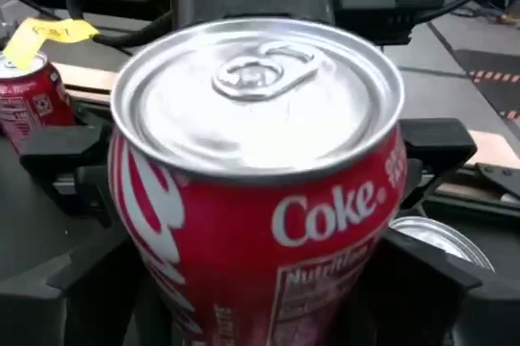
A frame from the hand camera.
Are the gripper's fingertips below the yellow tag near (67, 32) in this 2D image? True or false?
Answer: True
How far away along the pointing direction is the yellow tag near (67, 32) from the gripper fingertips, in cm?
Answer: 4.2 cm
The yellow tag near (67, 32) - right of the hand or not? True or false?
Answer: False
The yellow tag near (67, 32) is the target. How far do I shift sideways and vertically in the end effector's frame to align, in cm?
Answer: Left: 7.1 cm / up: 6.6 cm
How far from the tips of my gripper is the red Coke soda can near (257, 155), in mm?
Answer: 62 mm
